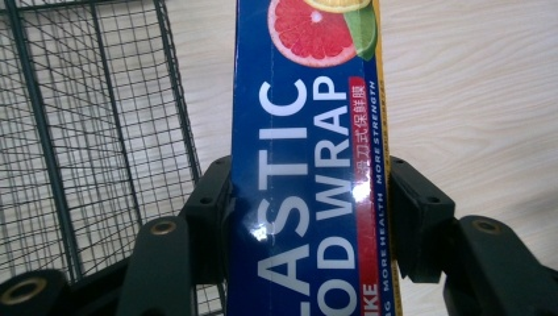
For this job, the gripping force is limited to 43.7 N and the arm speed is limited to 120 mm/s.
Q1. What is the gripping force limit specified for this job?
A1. 43.7 N

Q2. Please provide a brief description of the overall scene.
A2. A blue box printed with white lettering and citrus fruit is positioned between the two black jaws of a gripper. A dark wire mesh basket stands to the left, and the surface beneath is pale with a wood-grain pattern.

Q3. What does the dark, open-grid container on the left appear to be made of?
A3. Metal wire

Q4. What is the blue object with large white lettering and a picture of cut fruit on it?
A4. A box of plastic food wrap

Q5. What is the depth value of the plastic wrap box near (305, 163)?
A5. 8.5 centimeters

